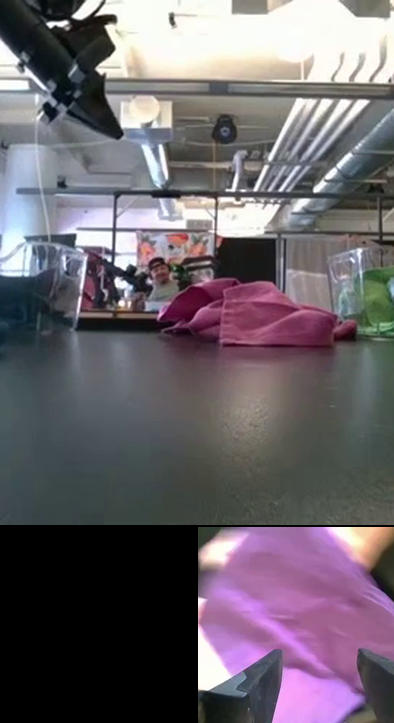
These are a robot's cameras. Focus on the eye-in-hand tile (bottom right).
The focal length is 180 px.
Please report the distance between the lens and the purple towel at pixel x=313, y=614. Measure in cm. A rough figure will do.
About 19cm.
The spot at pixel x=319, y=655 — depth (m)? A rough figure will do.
About 0.21m.
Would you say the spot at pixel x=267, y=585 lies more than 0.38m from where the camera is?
No.
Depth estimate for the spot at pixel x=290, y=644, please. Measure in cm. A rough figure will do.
About 20cm.
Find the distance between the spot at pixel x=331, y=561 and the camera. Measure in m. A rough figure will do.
About 0.15m.
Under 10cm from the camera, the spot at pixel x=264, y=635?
No.
